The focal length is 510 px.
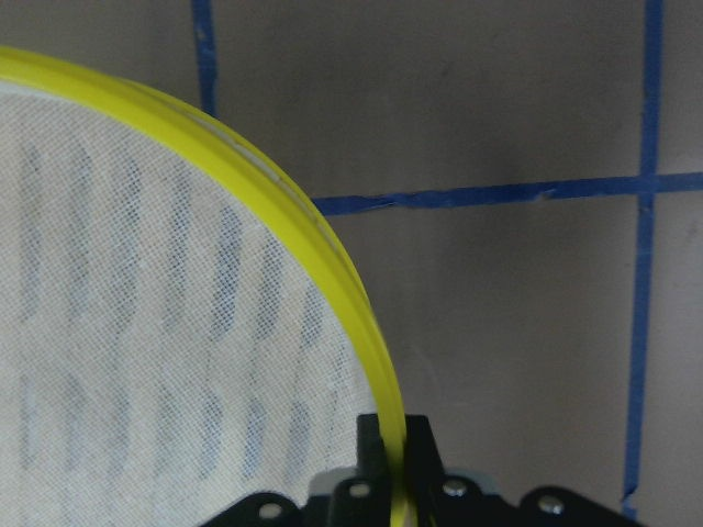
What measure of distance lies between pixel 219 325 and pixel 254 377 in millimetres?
20

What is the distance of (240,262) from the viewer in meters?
0.151

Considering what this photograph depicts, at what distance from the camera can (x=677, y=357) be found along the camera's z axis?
0.991 feet

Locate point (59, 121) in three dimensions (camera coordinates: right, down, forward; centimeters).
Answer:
(-7.8, -3.8, 13.6)

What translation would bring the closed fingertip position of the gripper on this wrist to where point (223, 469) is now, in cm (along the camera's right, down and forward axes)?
(-5.4, 0.9, 0.5)

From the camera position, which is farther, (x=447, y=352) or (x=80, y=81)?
(x=447, y=352)

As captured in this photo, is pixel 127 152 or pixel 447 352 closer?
pixel 127 152

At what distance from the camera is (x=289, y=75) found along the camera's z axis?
0.263 meters

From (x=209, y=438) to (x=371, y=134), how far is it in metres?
0.173

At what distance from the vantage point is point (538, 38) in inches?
10.46

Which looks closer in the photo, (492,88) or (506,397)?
(492,88)

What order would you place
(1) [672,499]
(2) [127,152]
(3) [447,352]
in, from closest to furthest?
(2) [127,152]
(3) [447,352]
(1) [672,499]

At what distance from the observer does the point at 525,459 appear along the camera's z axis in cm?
30.9

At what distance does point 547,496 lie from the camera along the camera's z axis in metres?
0.107

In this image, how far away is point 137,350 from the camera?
0.519ft

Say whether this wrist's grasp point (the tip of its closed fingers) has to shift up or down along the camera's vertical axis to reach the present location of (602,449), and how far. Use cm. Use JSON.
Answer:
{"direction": "down", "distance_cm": 5.6}

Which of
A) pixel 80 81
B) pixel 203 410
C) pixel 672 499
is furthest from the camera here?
pixel 672 499

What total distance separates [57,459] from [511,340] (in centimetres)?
22.9

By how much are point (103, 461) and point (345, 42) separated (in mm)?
216

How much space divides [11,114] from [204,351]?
0.084 m

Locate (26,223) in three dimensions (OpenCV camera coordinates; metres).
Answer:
(-0.093, -0.011, 0.145)

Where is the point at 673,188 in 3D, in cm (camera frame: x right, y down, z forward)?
(17.8, -4.2, 28.3)

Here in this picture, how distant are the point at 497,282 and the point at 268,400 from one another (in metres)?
0.170

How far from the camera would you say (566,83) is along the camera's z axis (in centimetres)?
27.0

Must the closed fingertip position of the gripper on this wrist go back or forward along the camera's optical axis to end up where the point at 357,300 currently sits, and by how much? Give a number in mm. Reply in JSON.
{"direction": "back", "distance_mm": 29}

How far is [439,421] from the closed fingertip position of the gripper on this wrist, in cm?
15.1

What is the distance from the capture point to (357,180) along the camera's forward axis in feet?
0.900
